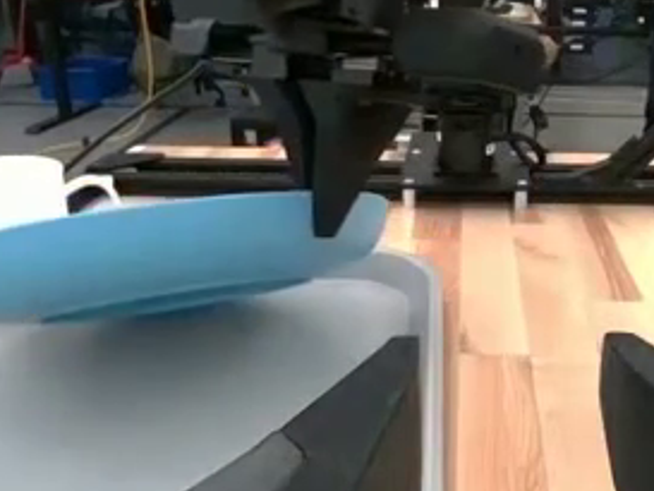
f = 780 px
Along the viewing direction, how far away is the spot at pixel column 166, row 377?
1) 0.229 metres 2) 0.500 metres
2) 0.500 metres

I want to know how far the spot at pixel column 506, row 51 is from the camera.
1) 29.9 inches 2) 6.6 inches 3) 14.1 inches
3) 14.1 inches

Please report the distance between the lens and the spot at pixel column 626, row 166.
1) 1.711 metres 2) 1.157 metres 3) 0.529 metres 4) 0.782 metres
4) 0.782 metres

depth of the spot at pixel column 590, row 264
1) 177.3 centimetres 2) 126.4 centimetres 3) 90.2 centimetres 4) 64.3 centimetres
4) 64.3 centimetres

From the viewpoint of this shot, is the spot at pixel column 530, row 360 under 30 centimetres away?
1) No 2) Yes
1) No

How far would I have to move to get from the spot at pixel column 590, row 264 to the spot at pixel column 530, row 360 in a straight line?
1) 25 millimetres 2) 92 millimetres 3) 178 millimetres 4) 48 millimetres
3) 178 millimetres

